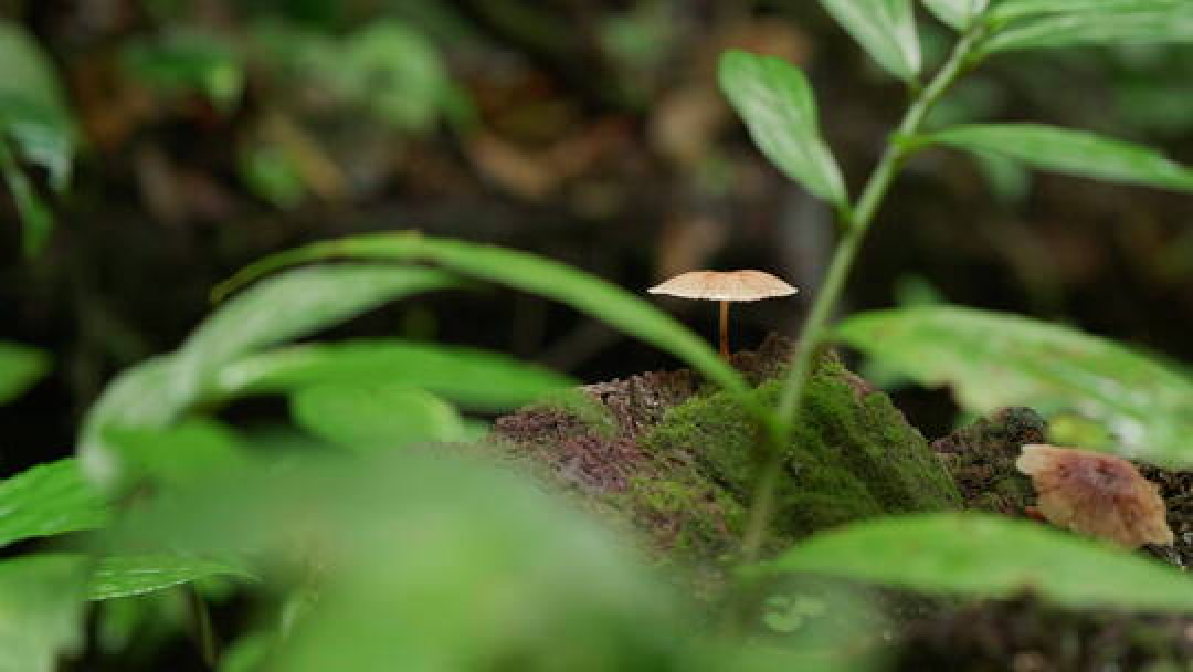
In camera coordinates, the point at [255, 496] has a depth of 27.1 centimetres.
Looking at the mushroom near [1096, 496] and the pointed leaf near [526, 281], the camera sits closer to the pointed leaf.
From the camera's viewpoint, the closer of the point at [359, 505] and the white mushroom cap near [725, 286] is the point at [359, 505].
